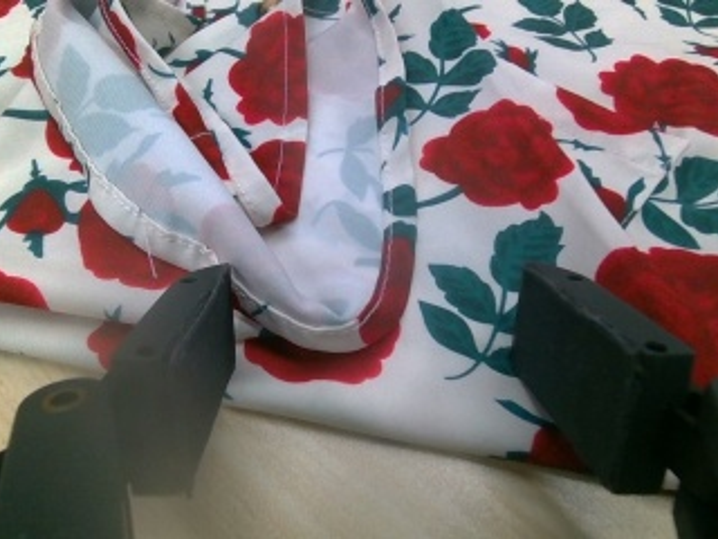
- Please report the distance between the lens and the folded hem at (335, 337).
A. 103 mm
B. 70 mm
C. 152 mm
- A
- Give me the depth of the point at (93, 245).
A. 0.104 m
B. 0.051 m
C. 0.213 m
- A
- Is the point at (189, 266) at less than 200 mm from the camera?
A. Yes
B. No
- A
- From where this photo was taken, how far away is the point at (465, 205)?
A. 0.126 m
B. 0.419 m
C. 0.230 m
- A
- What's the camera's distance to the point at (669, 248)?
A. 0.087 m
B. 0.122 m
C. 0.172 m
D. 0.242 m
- B
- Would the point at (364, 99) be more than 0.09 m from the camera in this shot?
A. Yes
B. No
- A
